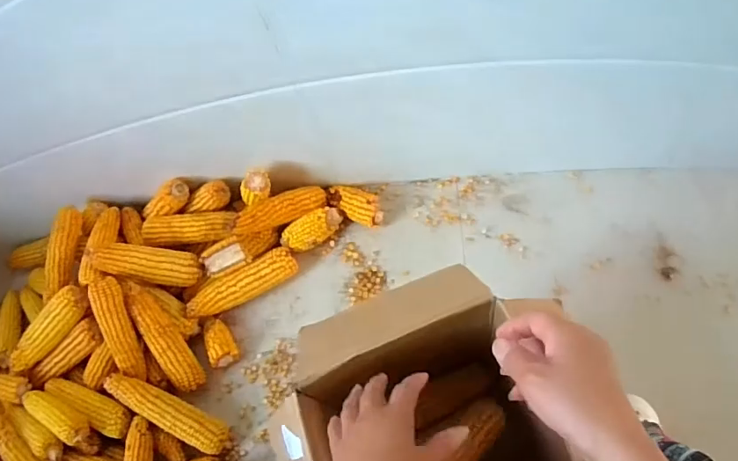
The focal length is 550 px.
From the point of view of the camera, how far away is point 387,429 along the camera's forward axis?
38.7 cm

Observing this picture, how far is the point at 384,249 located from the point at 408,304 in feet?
1.205

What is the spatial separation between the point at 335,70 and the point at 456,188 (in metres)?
0.336

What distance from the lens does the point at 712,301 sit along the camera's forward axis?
2.520 feet

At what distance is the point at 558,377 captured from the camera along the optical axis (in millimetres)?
318

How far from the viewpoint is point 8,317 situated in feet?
3.142

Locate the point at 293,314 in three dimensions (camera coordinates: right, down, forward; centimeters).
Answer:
(-12.6, 13.6, 88.8)

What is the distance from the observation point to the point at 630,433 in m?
0.287

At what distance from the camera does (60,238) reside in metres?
0.893

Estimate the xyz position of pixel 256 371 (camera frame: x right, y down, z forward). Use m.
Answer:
(-0.188, 0.227, 0.866)

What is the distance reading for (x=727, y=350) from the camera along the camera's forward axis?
0.733 meters

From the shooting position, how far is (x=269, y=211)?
889 mm

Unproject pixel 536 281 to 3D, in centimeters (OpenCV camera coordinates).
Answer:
(27.6, 8.1, 86.7)

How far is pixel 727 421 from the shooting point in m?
0.705

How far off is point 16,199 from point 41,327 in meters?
0.272
